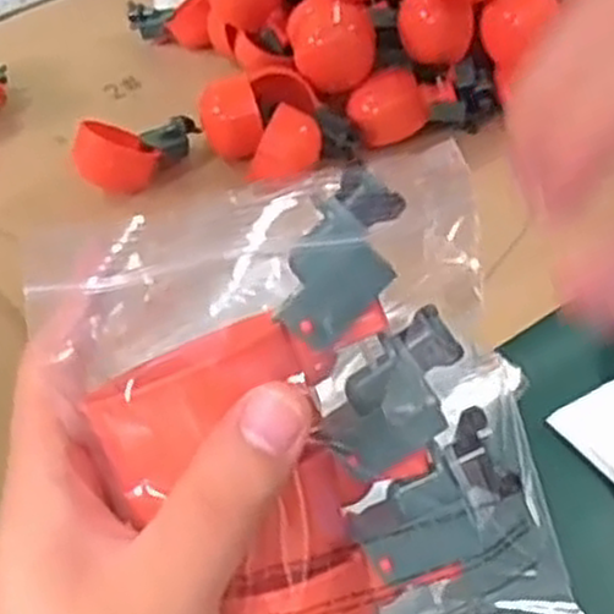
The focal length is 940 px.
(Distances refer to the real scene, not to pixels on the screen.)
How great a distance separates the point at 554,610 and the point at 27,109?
2.322 ft

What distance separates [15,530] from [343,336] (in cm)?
9.6

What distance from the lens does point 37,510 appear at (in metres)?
0.23

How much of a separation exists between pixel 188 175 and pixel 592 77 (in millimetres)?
592

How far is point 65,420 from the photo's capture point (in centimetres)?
25.3

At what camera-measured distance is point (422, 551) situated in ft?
0.85

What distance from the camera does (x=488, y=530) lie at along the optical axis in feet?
0.85

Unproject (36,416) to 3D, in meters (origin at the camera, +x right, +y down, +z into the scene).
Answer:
(-0.073, 0.030, 0.252)

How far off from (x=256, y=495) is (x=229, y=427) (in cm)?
1.7

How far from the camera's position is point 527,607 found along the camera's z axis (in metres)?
0.28

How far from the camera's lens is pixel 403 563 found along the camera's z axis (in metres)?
0.26

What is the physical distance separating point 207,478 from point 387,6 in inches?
25.45

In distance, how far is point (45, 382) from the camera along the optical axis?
0.26m

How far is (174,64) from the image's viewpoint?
879mm

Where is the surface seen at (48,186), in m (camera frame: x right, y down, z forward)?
(-0.206, -0.094, 0.757)

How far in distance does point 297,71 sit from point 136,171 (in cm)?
14.6

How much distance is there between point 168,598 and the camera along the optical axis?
0.21 meters

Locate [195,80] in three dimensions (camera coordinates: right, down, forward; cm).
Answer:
(-10.0, -19.9, 85.9)
